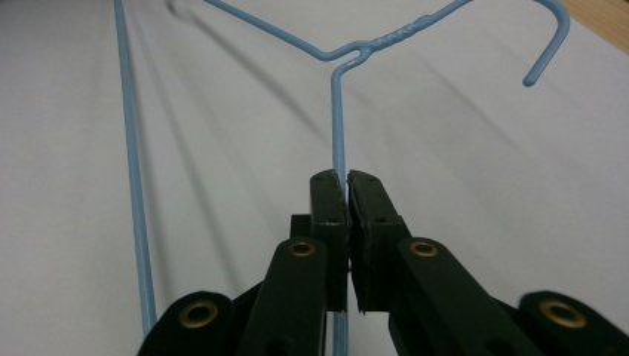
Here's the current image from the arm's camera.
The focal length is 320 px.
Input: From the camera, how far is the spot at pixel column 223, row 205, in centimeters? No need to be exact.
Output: 16 cm
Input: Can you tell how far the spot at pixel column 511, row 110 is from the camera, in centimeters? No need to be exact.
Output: 19 cm
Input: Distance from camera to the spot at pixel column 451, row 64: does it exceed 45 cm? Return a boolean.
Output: False
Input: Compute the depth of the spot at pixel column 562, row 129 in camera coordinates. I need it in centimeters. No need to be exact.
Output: 18 cm
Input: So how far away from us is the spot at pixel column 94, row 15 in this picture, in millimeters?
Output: 224 mm
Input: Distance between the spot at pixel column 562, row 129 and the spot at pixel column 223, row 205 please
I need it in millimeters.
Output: 194 mm
